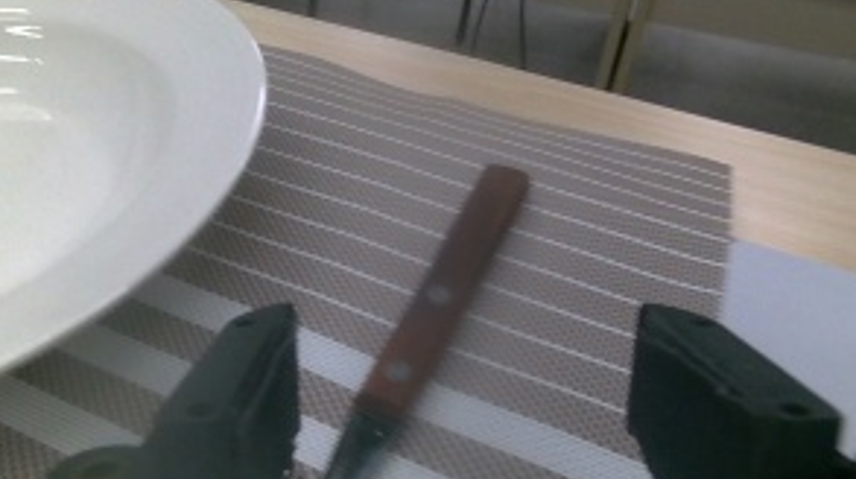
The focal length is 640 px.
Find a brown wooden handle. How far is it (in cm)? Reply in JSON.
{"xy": [416, 346], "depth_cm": 16.2}
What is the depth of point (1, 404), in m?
0.15
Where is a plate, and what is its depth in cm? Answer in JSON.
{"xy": [27, 97], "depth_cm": 21.9}
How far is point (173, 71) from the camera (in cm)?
19.9
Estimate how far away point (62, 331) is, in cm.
12.2
